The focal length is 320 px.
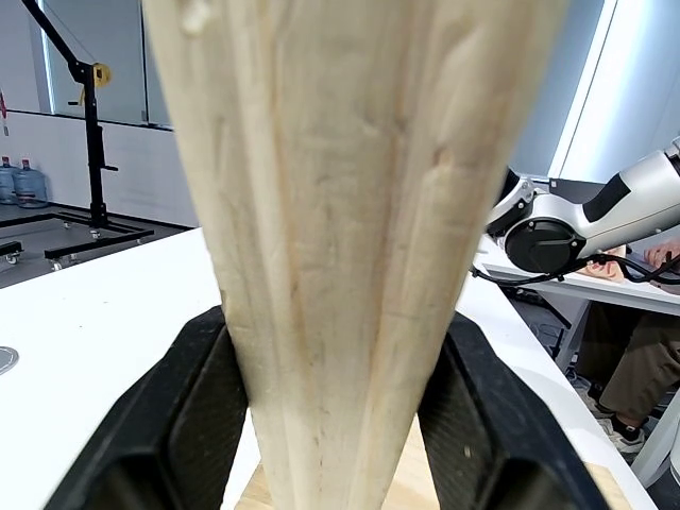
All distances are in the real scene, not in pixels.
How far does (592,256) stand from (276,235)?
0.38 m

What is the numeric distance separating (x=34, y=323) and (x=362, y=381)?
43.7cm

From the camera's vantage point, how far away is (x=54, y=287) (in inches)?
16.60

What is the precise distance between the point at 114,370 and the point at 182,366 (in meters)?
0.31

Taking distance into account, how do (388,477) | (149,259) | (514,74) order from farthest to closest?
(149,259) > (388,477) > (514,74)

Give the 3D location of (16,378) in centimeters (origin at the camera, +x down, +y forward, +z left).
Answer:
(8.6, 27.2, 27.7)

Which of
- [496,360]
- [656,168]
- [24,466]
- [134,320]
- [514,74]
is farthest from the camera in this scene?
[134,320]

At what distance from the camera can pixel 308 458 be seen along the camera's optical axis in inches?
3.25

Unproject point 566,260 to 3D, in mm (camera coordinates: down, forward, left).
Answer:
(-18, 321, -225)

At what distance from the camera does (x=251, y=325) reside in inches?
2.44

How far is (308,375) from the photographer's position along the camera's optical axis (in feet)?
0.22

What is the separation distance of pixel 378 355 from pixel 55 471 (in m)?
0.27

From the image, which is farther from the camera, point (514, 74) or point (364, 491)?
point (364, 491)

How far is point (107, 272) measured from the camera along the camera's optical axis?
483 millimetres

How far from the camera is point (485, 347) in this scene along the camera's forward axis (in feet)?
0.22

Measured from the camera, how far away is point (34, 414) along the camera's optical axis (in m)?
0.24

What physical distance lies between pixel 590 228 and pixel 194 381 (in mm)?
374

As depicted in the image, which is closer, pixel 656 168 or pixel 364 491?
pixel 364 491

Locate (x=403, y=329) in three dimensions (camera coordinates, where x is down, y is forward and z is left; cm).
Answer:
(0.9, 5.8, -1.1)

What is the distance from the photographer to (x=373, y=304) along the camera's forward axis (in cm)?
5.6

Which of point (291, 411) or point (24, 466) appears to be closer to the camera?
point (291, 411)

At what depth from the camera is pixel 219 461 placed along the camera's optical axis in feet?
0.22

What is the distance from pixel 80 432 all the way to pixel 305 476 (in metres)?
0.24
